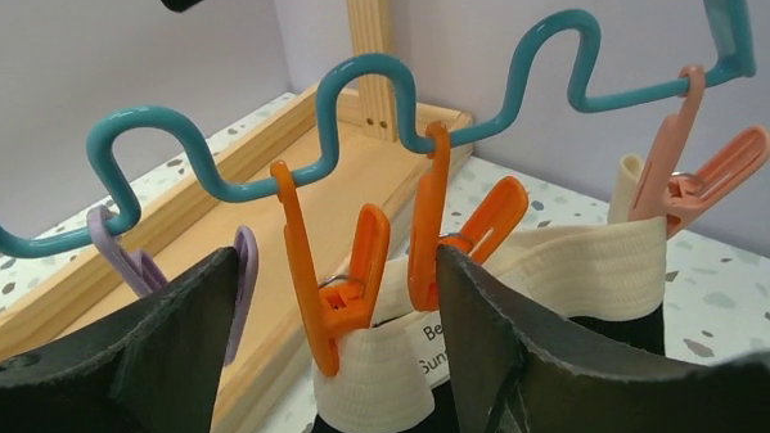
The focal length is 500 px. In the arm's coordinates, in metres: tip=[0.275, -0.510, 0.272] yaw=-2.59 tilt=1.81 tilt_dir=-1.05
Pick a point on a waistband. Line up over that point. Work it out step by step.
Waistband: pixel (378, 382)
Where the gripper would land: (342, 271)
Error right in the picture: about 0.008 m
Error up in the picture: about -0.018 m
Picture right, in the arm's axes = (cos(yaw), sin(yaw)) = (cos(-2.59), sin(-2.59)) = (-0.852, -0.524)
Picture up, in the arm's axes = (-sin(yaw), cos(yaw)) = (0.524, -0.852)
Move = error right * picture right + error up * picture up = 0.008 * (-0.852, -0.524) + (-0.018) * (0.524, -0.852) = (-0.016, 0.011) m
New position = tip + move = (0.275, -0.510) + (-0.016, 0.011) = (0.259, -0.499) m
Length of the move = sqrt((-0.016)^2 + 0.011^2) = 0.019 m
Lined up to begin with (within 0.02 m)? 0.019 < 0.02, so yes
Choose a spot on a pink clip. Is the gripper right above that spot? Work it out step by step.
Pink clip: pixel (663, 162)
Where the gripper would land: (342, 271)
Error right in the picture: about 0.109 m
Error up in the picture: about 0.029 m
Picture right, in the arm's axes = (cos(yaw), sin(yaw)) = (cos(-2.59), sin(-2.59)) = (-0.852, -0.524)
Picture up, in the arm's axes = (-sin(yaw), cos(yaw)) = (0.524, -0.852)
Move = error right * picture right + error up * picture up = 0.109 * (-0.852, -0.524) + 0.029 * (0.524, -0.852) = (-0.078, -0.082) m
New position = tip + move = (0.275, -0.510) + (-0.078, -0.082) = (0.197, -0.592) m
Length of the move = sqrt((-0.078)^2 + (-0.082)^2) = 0.113 m
Lined up (within 0.02 m)? 0.113 >= 0.02, so no
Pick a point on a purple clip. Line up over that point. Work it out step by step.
Purple clip: pixel (140, 270)
Where the gripper would land: (342, 271)
Error right in the picture: about -0.051 m
Error up in the picture: about -0.013 m
Picture right, in the arm's axes = (cos(yaw), sin(yaw)) = (cos(-2.59), sin(-2.59)) = (-0.852, -0.524)
Picture up, in the arm's axes = (-sin(yaw), cos(yaw)) = (0.524, -0.852)
Move = error right * picture right + error up * picture up = -0.051 * (-0.852, -0.524) + (-0.013) * (0.524, -0.852) = (0.037, 0.038) m
New position = tip + move = (0.275, -0.510) + (0.037, 0.038) = (0.312, -0.472) m
Length of the move = sqrt(0.037^2 + 0.038^2) = 0.053 m
Lined up to begin with (within 0.02 m)? 0.053 >= 0.02, so no
